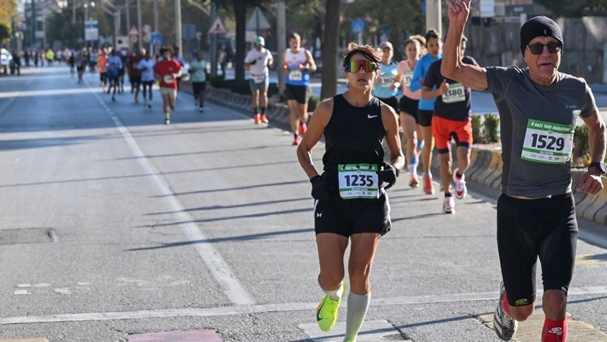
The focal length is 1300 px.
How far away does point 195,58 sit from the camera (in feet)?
125

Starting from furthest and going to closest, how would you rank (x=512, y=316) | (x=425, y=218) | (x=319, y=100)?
(x=319, y=100), (x=425, y=218), (x=512, y=316)

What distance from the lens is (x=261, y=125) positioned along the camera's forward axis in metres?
30.6

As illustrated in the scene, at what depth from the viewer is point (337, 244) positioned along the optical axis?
7257 mm

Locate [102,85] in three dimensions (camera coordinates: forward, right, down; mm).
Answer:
(58969, -9069, -3847)

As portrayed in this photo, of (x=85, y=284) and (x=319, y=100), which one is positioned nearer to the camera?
(x=85, y=284)

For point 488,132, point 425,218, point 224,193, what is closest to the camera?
point 425,218

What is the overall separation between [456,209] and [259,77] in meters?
15.2

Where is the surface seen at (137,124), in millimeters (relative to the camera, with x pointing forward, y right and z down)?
(31579, -4020, -1126)

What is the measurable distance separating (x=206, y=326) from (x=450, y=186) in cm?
604

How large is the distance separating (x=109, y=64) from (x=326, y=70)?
16.5 metres

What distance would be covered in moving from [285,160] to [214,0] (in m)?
28.1

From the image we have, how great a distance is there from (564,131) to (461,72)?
1.88 ft

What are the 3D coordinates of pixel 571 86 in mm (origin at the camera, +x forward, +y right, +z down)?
(6313, 1305, -412)

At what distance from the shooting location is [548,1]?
211 ft

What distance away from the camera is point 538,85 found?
20.7 ft

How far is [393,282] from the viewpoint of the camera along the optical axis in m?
9.85

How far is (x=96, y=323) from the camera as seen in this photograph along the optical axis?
8514 millimetres

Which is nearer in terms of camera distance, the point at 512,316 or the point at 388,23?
the point at 512,316

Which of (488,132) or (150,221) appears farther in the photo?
(488,132)

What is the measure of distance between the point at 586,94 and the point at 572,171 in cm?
829

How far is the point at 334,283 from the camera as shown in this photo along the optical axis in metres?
7.30

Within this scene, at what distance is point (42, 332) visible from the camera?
8.26m
